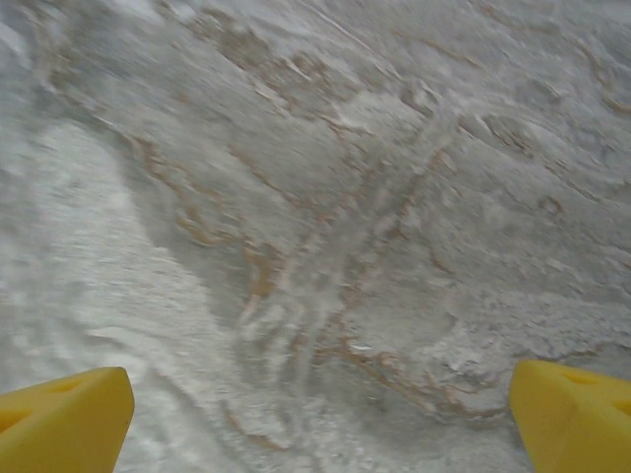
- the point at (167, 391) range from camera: 19.6 cm.
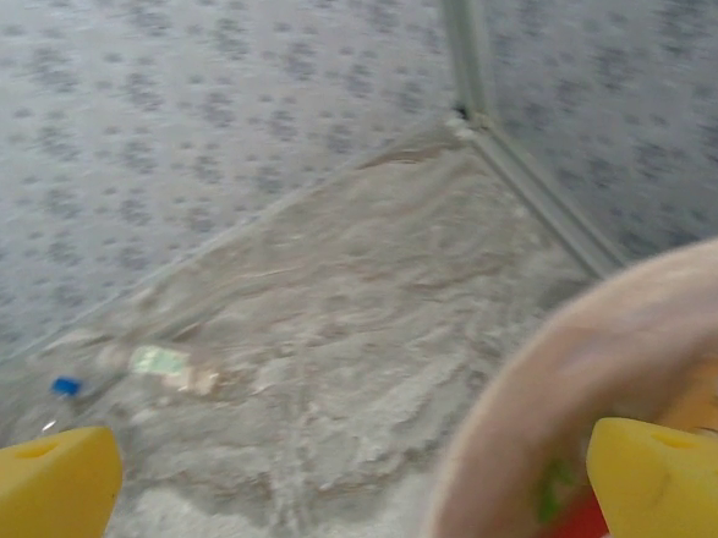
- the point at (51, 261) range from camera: 64.2 cm.
